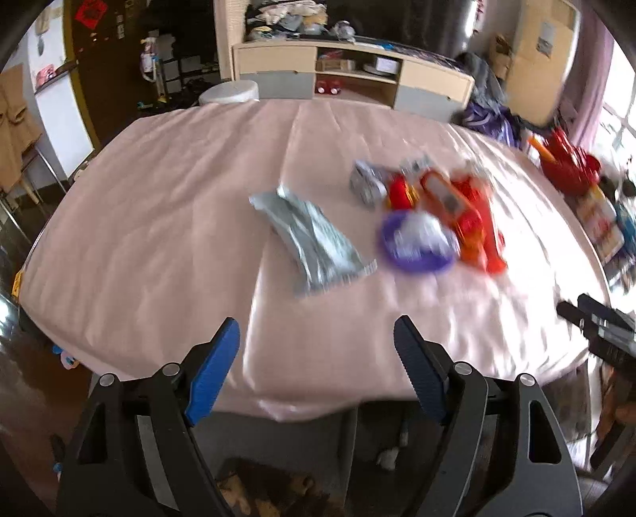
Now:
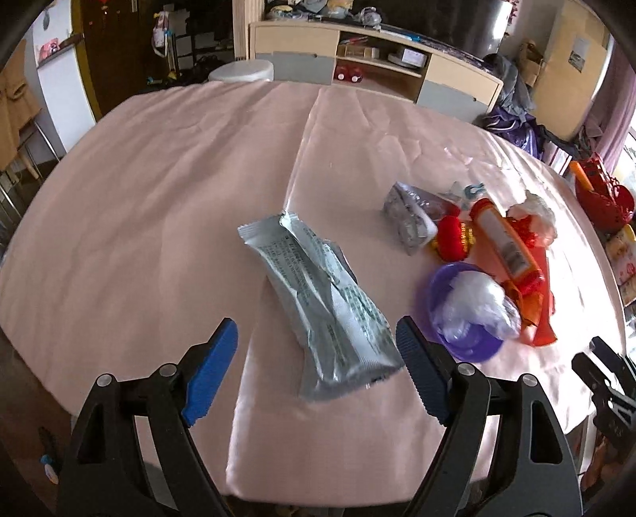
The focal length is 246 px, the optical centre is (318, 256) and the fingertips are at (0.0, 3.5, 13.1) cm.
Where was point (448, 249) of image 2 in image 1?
[397, 202]
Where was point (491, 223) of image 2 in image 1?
[435, 184]
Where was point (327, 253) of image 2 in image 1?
[309, 208]
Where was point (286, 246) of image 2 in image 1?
[282, 205]
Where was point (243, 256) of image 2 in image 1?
[253, 217]
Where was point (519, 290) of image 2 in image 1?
[460, 226]
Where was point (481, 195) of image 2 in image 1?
[428, 167]
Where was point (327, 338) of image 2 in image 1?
[313, 255]
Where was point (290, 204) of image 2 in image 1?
[283, 183]
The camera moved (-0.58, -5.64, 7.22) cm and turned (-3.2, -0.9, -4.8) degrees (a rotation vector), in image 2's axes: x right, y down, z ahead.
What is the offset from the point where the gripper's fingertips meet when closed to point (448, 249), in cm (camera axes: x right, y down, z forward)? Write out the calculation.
Match in image 1: (397, 202)
Lens distortion: large, but it has little effect on this depth
With the camera's turn undone = (397, 202) rotated by (3.2, 0.9, 4.8) degrees = (407, 194)
Disparity in y = 194 - 249 = -55 px
Pixels from centre = 194 - 256 = -62 px
Depth = (focal length * move down - pixels from centre * move ahead) / disparity = (246 * (-5.64) - (-62) * 7.22) / (-55) = (-1387.44 - (-447.64)) / (-55) = -939.8 / (-55) = 17.1 cm
Right of the camera: about 10.1 cm
Down from the camera: about -0.5 cm
From the fingertips = (right, down, depth) - fingertips = (10.1, -0.5, 17.1) - (0.0, 3.5, 13.1) = (10.1, -4.0, 4.0) cm
If I closed now, would that point be between the fingertips? no
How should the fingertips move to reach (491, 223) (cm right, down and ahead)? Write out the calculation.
Match in image 1: (435, 184)
Lens distortion: too large to triangulate
Estimated depth: about 17.9 cm
Right of the camera: about 15.6 cm
Down from the camera: about -2.9 cm
From the fingertips = (right, down, depth) - fingertips = (15.6, -2.9, 17.9) - (0.0, 3.5, 13.1) = (15.6, -6.4, 4.8) cm
If I closed now, would that point be between the fingertips? no
